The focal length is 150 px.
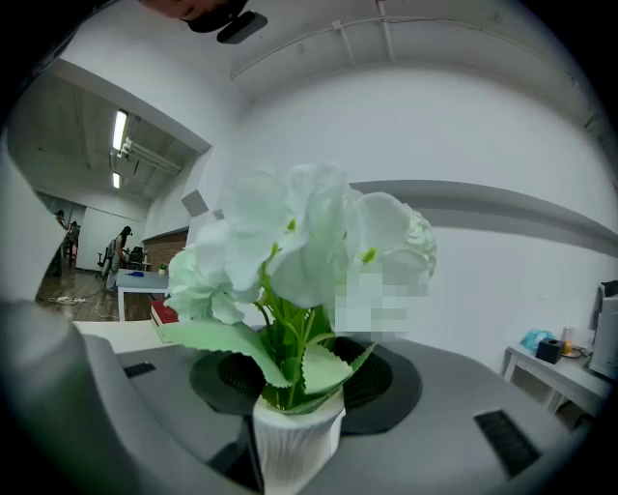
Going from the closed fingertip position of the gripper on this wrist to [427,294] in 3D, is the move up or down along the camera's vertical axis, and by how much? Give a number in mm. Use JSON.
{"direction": "down", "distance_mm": 131}

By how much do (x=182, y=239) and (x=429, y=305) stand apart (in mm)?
2674

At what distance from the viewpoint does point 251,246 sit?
7.8 cm

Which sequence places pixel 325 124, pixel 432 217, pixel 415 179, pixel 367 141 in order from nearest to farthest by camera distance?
pixel 415 179 < pixel 432 217 < pixel 367 141 < pixel 325 124

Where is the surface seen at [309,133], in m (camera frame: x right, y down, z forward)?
(0.017, -0.775, 0.797)

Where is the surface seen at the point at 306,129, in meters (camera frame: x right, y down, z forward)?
(-0.002, -0.840, 0.816)

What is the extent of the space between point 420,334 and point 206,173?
179.7 centimetres

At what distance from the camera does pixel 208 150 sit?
109.8 centimetres

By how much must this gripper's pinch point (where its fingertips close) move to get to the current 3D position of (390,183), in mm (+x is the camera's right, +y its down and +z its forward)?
(376, -360, 450)

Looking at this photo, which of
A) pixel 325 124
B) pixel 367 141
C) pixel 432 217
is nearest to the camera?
pixel 432 217

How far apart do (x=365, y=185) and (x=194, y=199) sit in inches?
53.29

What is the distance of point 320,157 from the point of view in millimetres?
726

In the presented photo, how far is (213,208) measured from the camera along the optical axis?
1111mm

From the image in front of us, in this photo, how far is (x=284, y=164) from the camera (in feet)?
2.726

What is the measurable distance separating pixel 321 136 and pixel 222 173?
3.139 feet

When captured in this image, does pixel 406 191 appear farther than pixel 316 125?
No

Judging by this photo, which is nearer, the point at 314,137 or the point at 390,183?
the point at 390,183

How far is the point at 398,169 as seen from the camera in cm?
53.5

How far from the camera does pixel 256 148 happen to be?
39.64 inches

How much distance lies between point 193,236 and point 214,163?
692 millimetres

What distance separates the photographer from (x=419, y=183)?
0.502 m

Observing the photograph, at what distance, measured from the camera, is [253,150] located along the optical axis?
1017 mm

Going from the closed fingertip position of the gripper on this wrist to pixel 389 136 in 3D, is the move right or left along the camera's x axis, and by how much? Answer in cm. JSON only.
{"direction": "right", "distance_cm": 43.1}

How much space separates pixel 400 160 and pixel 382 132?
221 millimetres

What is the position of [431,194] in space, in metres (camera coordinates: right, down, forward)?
(0.588, -0.274, 0.540)

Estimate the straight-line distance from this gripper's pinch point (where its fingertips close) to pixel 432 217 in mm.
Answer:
784

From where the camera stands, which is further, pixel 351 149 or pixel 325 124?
pixel 325 124
